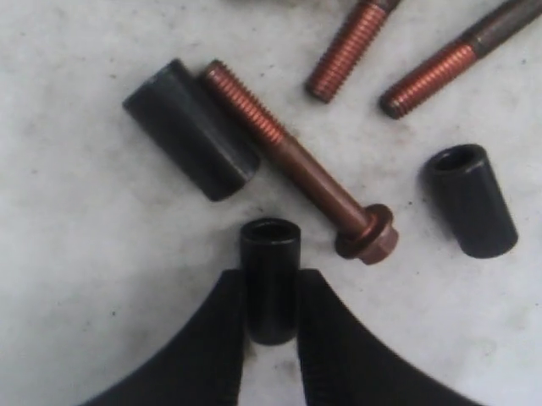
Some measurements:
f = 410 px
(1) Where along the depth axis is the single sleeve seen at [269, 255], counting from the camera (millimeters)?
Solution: 110 millimeters
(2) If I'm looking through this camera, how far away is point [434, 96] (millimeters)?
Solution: 126 millimeters
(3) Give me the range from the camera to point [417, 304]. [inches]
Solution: 5.8 inches
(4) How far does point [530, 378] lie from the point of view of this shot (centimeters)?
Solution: 17.0 centimeters
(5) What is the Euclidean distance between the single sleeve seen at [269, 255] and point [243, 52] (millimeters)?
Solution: 54 millimeters
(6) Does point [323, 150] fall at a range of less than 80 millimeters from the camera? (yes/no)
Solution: no
